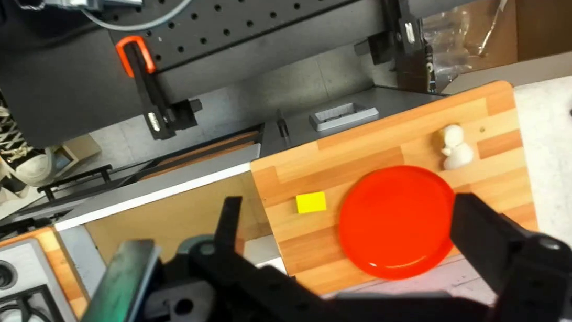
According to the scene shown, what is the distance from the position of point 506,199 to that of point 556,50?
0.581 metres

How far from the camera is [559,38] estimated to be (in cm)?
93.6

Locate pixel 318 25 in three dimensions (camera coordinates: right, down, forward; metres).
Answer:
(0.036, -0.147, 0.421)

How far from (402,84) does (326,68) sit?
221mm

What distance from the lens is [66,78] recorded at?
17.12 inches

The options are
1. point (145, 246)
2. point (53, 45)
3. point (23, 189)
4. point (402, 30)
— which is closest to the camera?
point (145, 246)

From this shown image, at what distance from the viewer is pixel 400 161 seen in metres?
0.578

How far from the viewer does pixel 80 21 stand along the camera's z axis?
421mm

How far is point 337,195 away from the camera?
0.589m

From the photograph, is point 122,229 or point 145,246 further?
point 122,229

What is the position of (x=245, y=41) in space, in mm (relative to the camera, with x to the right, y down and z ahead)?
(-44, -131, 423)

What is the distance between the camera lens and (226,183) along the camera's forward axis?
0.654m

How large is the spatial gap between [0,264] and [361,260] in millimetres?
594

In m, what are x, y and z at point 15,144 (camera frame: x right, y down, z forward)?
(-0.621, -0.038, 0.884)

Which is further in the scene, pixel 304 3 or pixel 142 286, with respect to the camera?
pixel 304 3

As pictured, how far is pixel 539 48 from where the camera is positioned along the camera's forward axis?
40.21 inches

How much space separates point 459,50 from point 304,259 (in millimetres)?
830

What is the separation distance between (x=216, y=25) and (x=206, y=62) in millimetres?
40

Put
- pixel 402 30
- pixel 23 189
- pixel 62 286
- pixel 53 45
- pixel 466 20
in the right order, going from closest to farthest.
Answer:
1. pixel 402 30
2. pixel 53 45
3. pixel 62 286
4. pixel 466 20
5. pixel 23 189

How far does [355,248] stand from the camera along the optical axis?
0.600 m

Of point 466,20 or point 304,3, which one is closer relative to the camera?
point 304,3

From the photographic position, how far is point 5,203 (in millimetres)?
1260

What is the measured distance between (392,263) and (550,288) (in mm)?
554
